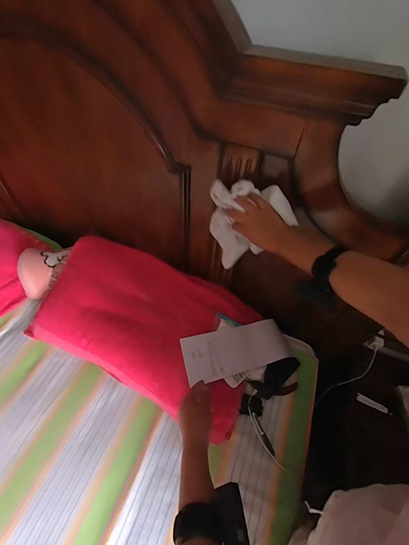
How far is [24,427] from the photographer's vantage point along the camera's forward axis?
0.68m

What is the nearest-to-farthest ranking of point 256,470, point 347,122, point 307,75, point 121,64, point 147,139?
1. point 307,75
2. point 347,122
3. point 121,64
4. point 147,139
5. point 256,470

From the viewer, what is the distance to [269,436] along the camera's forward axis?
2.272 feet

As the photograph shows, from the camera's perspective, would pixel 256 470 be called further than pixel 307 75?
Yes

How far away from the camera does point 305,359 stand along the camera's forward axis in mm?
822

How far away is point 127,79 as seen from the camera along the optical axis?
51.4 centimetres

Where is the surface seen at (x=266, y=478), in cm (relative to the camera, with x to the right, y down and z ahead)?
(15.4, 51.3, 64.4)

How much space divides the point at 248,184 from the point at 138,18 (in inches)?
13.07

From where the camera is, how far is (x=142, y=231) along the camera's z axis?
844 millimetres

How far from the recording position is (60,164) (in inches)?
30.75

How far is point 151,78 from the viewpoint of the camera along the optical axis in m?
0.49

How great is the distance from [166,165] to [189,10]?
28.6cm

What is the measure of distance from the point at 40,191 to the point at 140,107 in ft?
1.87

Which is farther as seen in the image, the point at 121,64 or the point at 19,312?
the point at 19,312

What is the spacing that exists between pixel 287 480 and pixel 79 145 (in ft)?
3.33

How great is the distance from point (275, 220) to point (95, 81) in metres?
0.48

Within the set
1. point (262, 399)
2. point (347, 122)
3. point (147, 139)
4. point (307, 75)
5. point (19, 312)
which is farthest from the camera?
point (19, 312)

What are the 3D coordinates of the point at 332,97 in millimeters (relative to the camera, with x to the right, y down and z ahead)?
(184, -252, 371)

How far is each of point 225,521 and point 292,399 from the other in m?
0.48

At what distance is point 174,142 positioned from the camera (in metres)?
0.57

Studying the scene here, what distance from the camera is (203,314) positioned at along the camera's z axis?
0.80 m

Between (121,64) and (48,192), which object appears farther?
(48,192)

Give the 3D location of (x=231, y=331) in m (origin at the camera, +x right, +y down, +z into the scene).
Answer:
(0.082, 0.183, 0.797)
